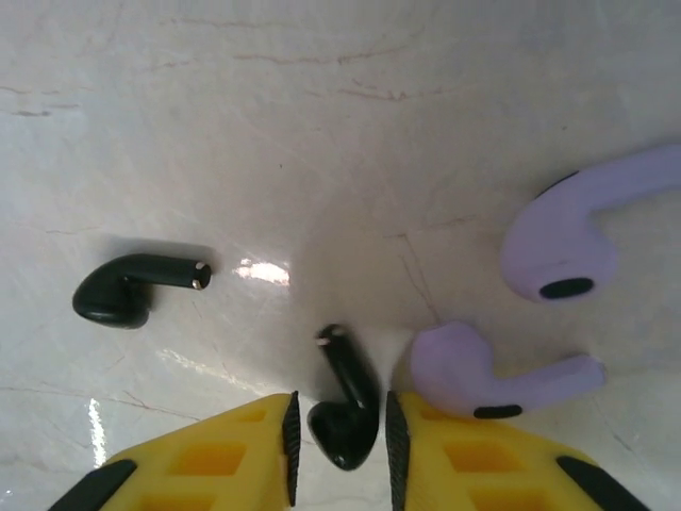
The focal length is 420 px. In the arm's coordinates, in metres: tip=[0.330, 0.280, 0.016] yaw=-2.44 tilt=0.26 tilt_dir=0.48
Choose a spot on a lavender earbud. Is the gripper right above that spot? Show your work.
Lavender earbud: pixel (557, 258)
Going straight down, the gripper lands at: (343, 410)
Error right in the picture ≈ 0.033 m
Error up in the picture ≈ 0.045 m
Picture right, in the arm's axes = (cos(yaw), sin(yaw)) = (cos(-2.44), sin(-2.44)) = (-0.764, -0.645)
Picture up, in the arm's axes = (-sin(yaw), cos(yaw)) = (0.645, -0.764)
Move = error right × picture right + error up × picture up = 0.033 × (-0.764, -0.645) + 0.045 × (0.645, -0.764) = (0.004, -0.056) m
New position = tip + move = (0.330, 0.280) + (0.004, -0.056) = (0.334, 0.224) m
Length of the move = √(0.004² + (-0.056)²) = 0.056 m
Lined up (within 0.02 m)? 0.056 ≥ 0.02, so no
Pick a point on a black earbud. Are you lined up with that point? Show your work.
Black earbud: pixel (112, 298)
Going straight down, the gripper lands at: (343, 410)
Error right in the picture ≈ -0.051 m
Error up in the picture ≈ 0.025 m
Picture right, in the arm's axes = (cos(yaw), sin(yaw)) = (cos(-2.44), sin(-2.44)) = (-0.764, -0.645)
Picture up, in the arm's axes = (-sin(yaw), cos(yaw)) = (0.645, -0.764)
Move = error right × picture right + error up × picture up = -0.051 × (-0.764, -0.645) + 0.025 × (0.645, -0.764) = (0.055, 0.014) m
New position = tip + move = (0.330, 0.280) + (0.055, 0.014) = (0.385, 0.294) m
Length of the move = √(0.055² + 0.014²) = 0.057 m
Lined up (within 0.02 m)? 0.057 ≥ 0.02, so no
